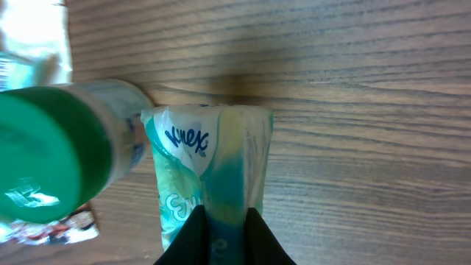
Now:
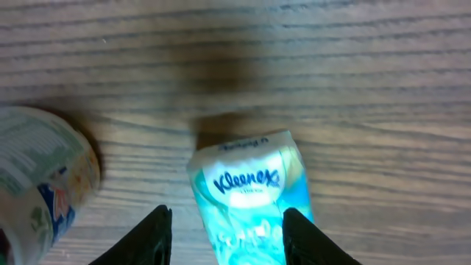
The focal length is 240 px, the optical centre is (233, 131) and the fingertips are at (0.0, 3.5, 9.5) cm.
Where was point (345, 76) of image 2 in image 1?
[342, 44]
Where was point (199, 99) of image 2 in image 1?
[229, 69]
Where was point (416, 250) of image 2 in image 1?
[428, 205]
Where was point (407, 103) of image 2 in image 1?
[399, 64]
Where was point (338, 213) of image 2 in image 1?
[347, 165]
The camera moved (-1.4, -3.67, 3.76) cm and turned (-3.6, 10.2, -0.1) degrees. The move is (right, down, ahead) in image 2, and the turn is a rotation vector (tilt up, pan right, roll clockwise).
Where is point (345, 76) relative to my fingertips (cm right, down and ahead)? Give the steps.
Same point in image 1: (342, 44)
Lens distortion: small
With the camera's turn undone = (342, 44) rotated by (3.6, -10.2, 0.1) degrees = (296, 33)
Shift in x = 296 - 345 = -49 px
Pixels from centre = 296 - 233 = 63 px
Depth = (focal length * move right - pixels from centre * move ahead) / shift = (240 * (-1.4) - 63 * 3.76) / (-49) = (-336 - 236.88) / (-49) = -572.88 / (-49) = 11.7 cm
Right of the camera = (x - centre x) * depth / focal length = (345 - 233) * 11.7 / 240 = 5.5 cm
Down from the camera = (y - centre y) * depth / focal length = (76 - 131) * 11.7 / 240 = -2.7 cm
From the fingertips = (right, down, depth) - fingertips = (5.5, -2.7, 11.7) - (0.0, 3.5, 9.5) = (5.5, -6.2, 2.2) cm
Would closing now pinch that exact spot? no
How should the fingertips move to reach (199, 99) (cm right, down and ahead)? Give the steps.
Same point in image 1: (229, 69)
Lens distortion: small
With the camera's turn undone = (229, 69) rotated by (3.6, -10.2, 0.1) degrees = (185, 51)
Shift in y = 51 - 99 = -48 px
Pixels from centre = 51 - 131 = -80 px
Depth = (focal length * move down - pixels from centre * move ahead) / shift = (240 * (-3.67) - (-80) * 3.76) / (-48) = (-880.8 - (-300.8)) / (-48) = -580 / (-48) = 12.1 cm
Right of the camera = (x - centre x) * depth / focal length = (199 - 233) * 12.1 / 240 = -1.7 cm
Down from the camera = (y - centre y) * depth / focal length = (99 - 131) * 12.1 / 240 = -1.6 cm
From the fingertips = (right, down, depth) - fingertips = (-1.7, -1.6, 12.1) - (0.0, 3.5, 9.5) = (-1.7, -5.1, 2.6) cm
Would closing now pinch that exact spot? no
